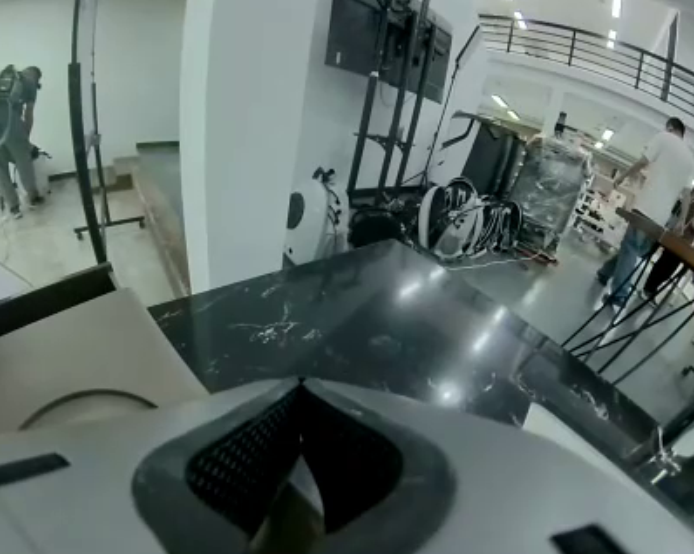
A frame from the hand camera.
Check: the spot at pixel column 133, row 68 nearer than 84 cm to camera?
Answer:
No
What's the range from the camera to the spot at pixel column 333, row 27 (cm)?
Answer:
104.4
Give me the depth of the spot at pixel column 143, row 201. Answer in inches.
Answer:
60.3
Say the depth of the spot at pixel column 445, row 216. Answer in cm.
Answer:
171.2
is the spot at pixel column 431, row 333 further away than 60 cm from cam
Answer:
No
